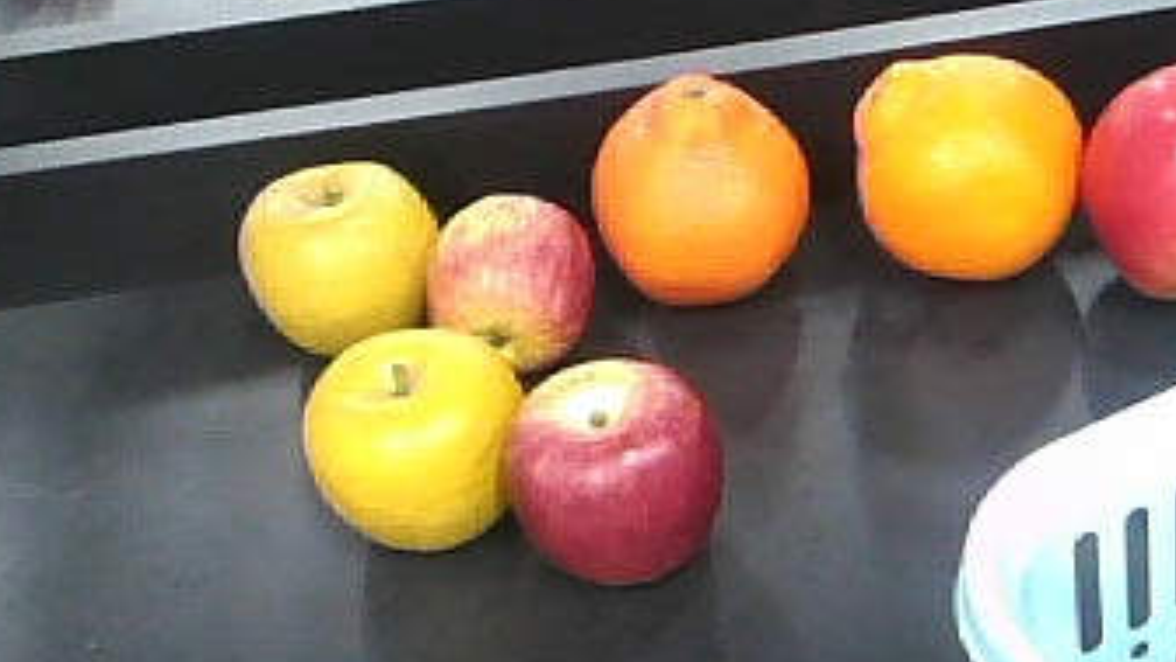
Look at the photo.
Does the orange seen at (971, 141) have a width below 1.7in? No.
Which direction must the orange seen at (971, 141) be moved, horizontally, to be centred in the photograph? left
